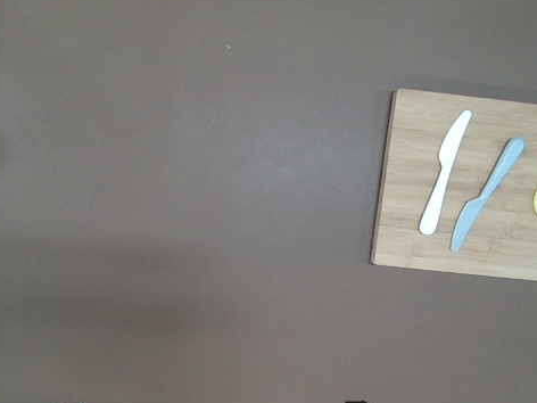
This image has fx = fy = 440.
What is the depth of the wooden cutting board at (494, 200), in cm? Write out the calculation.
Real size ≈ 23.8 cm
Opposite edges: (486, 275), (505, 102)
Size in pixels = sqrt((505 - 486)^2 + (275 - 102)^2) = 174 px
Depth = focal length * real size / size in pixels = 440 * 23.8 / 174 = 60.2 cm
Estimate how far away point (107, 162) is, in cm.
59.8
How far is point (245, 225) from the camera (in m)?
0.614
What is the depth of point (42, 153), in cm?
59.4
